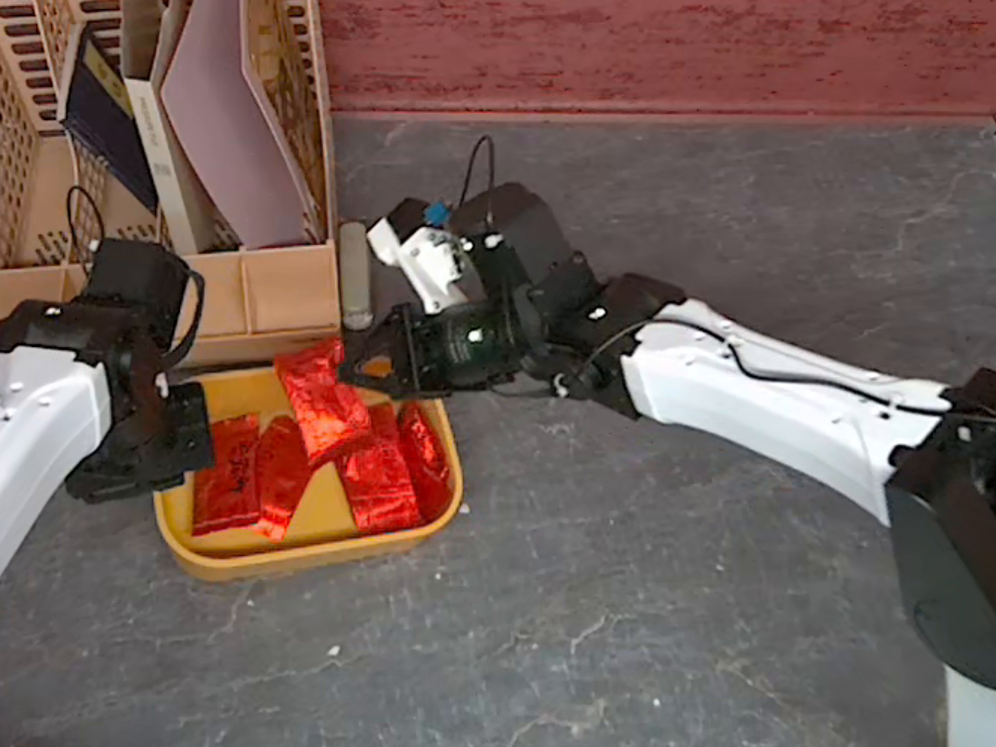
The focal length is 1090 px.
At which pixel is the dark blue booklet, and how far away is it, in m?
(98, 96), 0.973 m
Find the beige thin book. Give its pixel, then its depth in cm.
(176, 218), 95.4 cm
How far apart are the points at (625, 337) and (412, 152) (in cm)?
61.3
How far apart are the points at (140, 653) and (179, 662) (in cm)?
3.3
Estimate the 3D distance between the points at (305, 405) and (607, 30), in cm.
56.9
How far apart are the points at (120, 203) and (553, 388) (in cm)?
59.9
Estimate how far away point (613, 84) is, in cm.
124.5
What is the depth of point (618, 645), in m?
0.87
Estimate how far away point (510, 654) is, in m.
0.86
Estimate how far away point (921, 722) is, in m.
0.83
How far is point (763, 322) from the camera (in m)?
1.08
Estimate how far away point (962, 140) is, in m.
1.22
